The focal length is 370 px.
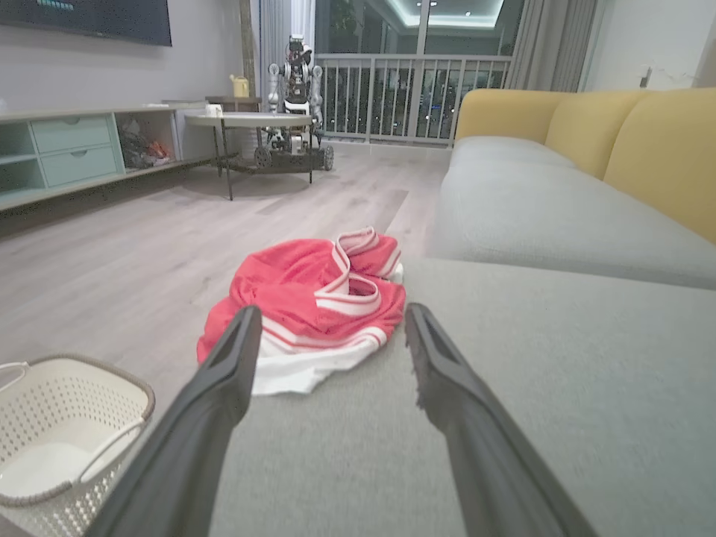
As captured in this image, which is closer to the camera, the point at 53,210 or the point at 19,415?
the point at 19,415

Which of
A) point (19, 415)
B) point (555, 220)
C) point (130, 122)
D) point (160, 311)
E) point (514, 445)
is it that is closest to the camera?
point (514, 445)

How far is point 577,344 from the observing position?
362 mm

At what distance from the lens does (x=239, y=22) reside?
3.259 m

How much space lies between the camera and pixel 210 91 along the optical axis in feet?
10.220

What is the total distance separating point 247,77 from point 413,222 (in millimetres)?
2415

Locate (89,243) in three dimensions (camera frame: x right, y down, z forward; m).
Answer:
(-1.180, -0.113, 1.509)

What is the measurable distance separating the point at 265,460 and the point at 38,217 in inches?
90.14

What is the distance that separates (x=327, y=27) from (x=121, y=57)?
2510 millimetres

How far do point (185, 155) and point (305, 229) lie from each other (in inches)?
50.52

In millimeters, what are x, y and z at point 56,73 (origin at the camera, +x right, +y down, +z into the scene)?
(-1638, -1070, 1844)

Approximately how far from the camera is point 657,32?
6.662ft

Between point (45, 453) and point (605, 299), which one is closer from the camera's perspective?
point (605, 299)

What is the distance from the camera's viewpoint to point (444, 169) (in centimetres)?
354.4

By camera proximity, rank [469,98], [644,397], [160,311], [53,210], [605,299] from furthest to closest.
[469,98]
[53,210]
[160,311]
[605,299]
[644,397]

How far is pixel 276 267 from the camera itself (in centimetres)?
47.9

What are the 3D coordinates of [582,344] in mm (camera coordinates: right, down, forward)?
(218, 74, 362)

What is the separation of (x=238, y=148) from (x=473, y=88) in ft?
7.915

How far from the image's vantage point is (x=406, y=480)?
0.236m

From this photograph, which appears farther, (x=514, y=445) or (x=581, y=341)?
(x=581, y=341)

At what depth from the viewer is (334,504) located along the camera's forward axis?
0.729ft

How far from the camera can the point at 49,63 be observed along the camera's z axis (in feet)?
5.913

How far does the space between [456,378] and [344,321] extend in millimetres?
261
